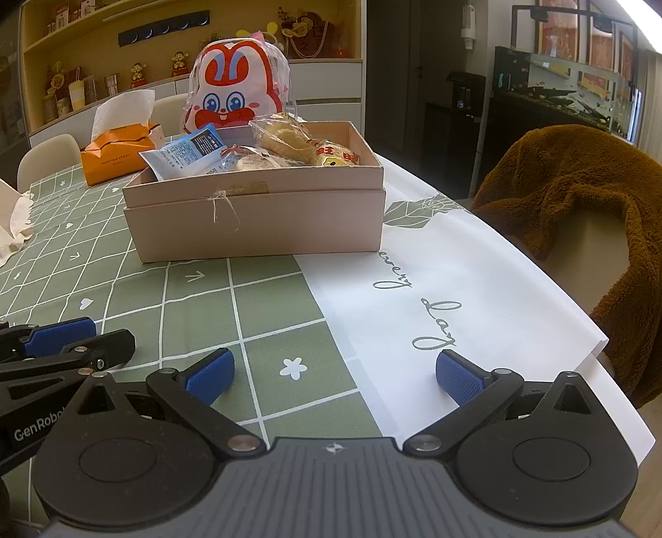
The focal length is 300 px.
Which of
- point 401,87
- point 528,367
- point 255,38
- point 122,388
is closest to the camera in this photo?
point 122,388

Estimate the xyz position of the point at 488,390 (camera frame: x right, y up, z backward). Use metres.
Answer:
(0.044, -0.031, -0.075)

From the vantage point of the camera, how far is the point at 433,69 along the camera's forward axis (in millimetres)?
2145

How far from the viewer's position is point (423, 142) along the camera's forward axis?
222.7 centimetres

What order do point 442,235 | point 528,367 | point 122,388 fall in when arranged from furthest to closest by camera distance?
point 442,235, point 528,367, point 122,388

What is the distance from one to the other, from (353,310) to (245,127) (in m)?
0.29

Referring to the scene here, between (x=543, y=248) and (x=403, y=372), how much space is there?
477 mm

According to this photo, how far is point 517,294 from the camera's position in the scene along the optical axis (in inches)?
7.46

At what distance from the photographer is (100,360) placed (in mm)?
109

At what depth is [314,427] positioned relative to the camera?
128 millimetres

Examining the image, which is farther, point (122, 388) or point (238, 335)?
point (238, 335)

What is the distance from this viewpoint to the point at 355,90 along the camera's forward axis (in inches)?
49.99

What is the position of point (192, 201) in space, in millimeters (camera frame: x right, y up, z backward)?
(-101, 56, -200)

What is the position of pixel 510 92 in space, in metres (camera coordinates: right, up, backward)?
(1.188, 1.254, -1.532)

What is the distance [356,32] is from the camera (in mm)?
1093

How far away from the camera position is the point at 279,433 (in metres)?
0.13

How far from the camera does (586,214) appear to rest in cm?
37.5

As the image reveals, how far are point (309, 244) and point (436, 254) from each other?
0.10m

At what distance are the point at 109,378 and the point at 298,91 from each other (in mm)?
1446

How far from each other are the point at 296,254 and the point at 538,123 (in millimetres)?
1984

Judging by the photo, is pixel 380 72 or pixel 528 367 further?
pixel 380 72

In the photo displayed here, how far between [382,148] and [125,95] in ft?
9.71

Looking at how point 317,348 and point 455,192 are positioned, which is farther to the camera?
point 455,192
